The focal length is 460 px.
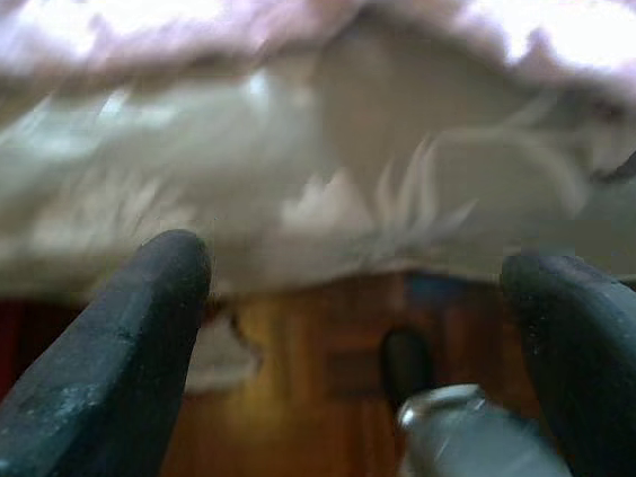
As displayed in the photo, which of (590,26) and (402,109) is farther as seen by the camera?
(402,109)

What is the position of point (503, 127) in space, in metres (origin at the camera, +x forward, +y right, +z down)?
(0.240, 0.098, -0.059)

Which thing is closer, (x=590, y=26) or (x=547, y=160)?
(x=590, y=26)

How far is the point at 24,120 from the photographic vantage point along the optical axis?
25.8cm

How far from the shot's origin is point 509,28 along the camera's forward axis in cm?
19.1

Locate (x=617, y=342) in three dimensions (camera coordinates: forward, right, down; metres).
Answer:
(0.064, 0.043, 0.015)

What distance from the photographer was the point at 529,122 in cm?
23.5

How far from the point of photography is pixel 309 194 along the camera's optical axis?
0.875 ft

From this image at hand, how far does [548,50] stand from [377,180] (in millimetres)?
106

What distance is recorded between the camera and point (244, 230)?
0.922 feet

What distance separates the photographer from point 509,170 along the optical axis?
9.88 inches

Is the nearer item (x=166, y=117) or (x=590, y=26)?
(x=590, y=26)

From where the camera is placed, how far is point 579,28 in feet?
0.632

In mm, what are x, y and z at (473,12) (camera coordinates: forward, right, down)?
(188, 65, -94)

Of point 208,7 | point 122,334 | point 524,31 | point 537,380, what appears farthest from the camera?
point 208,7

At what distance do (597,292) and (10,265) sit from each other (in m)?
0.344

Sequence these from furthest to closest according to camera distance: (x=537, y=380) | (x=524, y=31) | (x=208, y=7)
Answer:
(x=208, y=7) → (x=524, y=31) → (x=537, y=380)

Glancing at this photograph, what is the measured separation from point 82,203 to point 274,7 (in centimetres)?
15.9

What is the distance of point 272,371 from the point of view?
0.686 metres

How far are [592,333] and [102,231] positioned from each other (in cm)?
27.8

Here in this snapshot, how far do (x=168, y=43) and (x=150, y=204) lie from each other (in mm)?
91

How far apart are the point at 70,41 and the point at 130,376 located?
241 millimetres

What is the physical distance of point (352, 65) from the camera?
9.42 inches
